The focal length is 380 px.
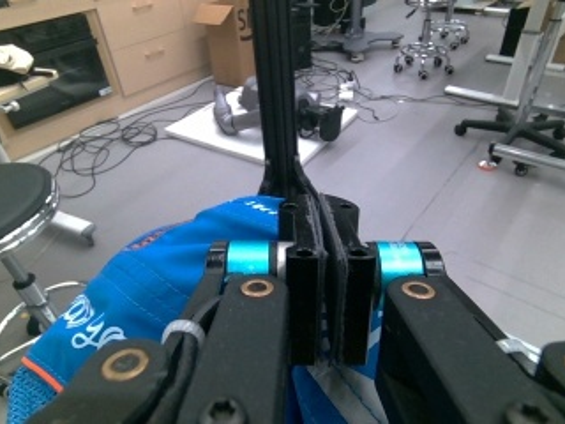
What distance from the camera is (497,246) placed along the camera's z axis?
133.9 cm

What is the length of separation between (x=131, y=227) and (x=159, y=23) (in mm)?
1529

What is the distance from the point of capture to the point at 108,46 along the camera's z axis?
222.2 centimetres

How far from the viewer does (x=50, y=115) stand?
2115mm

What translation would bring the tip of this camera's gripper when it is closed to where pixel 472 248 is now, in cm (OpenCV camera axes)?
(65.2, 11.9, 122.3)

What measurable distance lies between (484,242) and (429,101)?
4.008 ft

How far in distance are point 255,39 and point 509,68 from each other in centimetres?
237.3

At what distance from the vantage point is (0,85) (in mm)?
1066

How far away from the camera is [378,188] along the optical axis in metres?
1.646

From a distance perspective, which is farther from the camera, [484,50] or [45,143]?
[484,50]

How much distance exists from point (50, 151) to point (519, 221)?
2.306 m

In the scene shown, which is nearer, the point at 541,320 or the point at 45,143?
the point at 541,320

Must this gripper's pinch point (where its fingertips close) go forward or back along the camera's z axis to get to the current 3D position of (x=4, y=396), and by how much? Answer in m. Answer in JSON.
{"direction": "forward", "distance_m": 0.890}

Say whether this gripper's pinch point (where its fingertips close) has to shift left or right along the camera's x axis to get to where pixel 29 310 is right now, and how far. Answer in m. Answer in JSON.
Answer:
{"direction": "left", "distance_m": 0.641}

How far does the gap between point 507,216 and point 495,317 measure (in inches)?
19.71

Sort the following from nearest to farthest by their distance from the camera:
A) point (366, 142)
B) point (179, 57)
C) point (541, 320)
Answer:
point (541, 320) → point (366, 142) → point (179, 57)

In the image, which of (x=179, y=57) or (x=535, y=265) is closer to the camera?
(x=535, y=265)

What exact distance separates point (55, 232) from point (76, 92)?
3.375 feet

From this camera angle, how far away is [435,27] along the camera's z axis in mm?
3069

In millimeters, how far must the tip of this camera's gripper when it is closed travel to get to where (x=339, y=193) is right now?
1540

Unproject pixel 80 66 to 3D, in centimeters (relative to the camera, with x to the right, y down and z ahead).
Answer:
(-114.6, -82.5, 214.8)

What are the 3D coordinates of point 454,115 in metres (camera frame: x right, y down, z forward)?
(0.951, -0.532, 2.120)

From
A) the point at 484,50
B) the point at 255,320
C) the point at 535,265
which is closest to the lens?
the point at 255,320

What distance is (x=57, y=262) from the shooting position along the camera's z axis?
4.636 feet

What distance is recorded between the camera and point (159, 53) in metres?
2.478

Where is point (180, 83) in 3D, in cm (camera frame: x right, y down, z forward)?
(-71.4, -90.0, 268.3)

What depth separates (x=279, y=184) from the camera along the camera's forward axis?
3.958 feet
